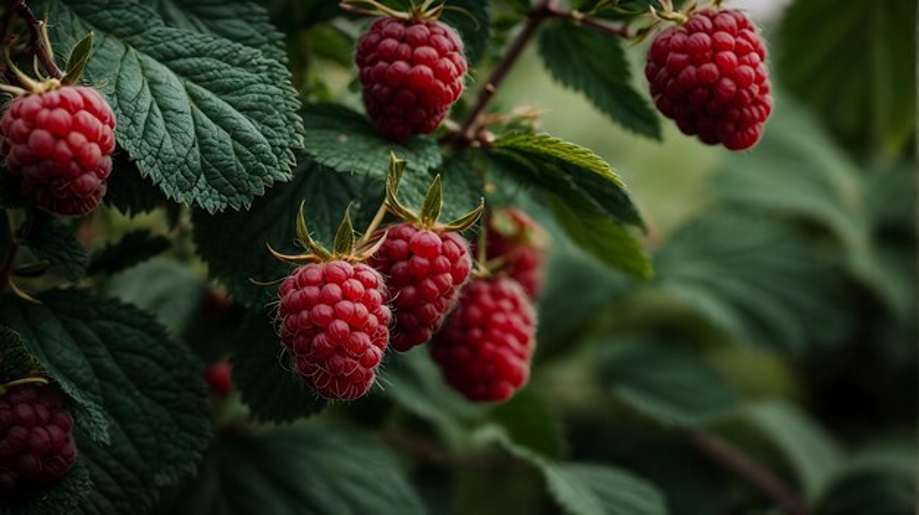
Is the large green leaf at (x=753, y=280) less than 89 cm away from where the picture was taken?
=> Yes.
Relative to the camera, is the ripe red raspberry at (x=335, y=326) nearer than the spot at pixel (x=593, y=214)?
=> Yes.
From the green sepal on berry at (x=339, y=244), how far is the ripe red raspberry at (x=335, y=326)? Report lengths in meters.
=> Around 0.015 m.
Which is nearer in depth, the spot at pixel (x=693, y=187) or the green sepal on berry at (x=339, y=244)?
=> The green sepal on berry at (x=339, y=244) is closer.
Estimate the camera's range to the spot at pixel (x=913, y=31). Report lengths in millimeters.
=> Somewhere near 409 mm.
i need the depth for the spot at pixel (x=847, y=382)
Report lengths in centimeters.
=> That's 50.2 cm.
